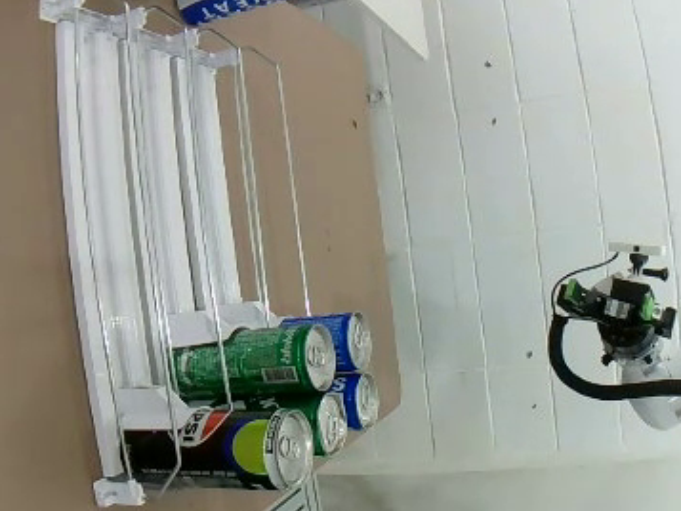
Q: what is distance of the spot at pixel (x=227, y=231) to the camera
Answer in a sentence.
A: From the lens, the spot at pixel (x=227, y=231) is about 661 mm away.
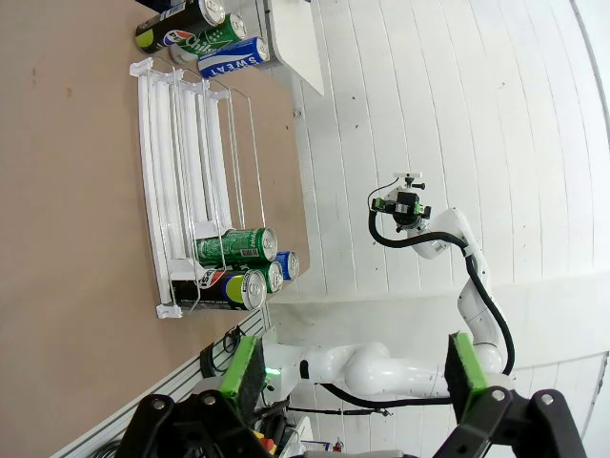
Q: what is distance of the spot at pixel (x=86, y=241) to the camera
Answer in a sentence.
A: From the lens, the spot at pixel (x=86, y=241) is about 356 mm away.
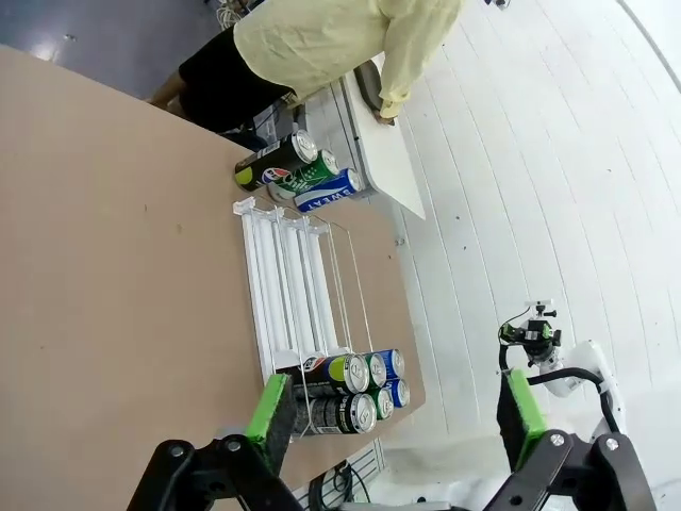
Q: what is distance of the spot at pixel (x=333, y=315) to the camera
Answer in a sentence.
A: From the lens, the spot at pixel (x=333, y=315) is about 770 mm away.
